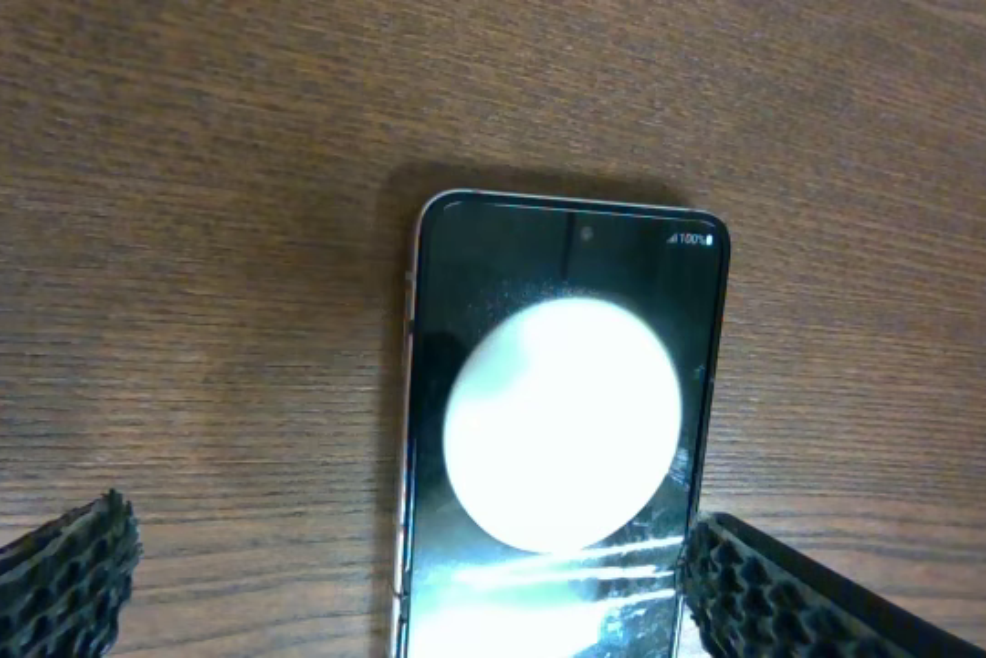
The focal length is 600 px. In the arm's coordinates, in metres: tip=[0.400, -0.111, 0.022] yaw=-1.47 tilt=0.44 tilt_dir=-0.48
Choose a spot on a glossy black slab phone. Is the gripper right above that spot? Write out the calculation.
Glossy black slab phone: at (517, 253)
Going straight down, the gripper lands at: (380, 474)
Offset right in the image ≈ 0.027 m
Offset up in the image ≈ 0.047 m
Image right, in the arm's axes = (cos(yaw), sin(yaw)) = (cos(-1.47), sin(-1.47)) = (0.101, -0.995)
Image up, in the arm's axes = (-sin(yaw), cos(yaw)) = (0.995, 0.101)
Move = offset right × image right + offset up × image up = 0.027 × (0.101, -0.995) + 0.047 × (0.995, 0.101) = (0.049, -0.022) m
New position = tip + move = (0.400, -0.111) + (0.049, -0.022) = (0.449, -0.133) m
Distance to move = √(0.049² + (-0.022)²) = 0.054 m
Lined up (within 0.02 m)? 0.054 ≥ 0.02, so no
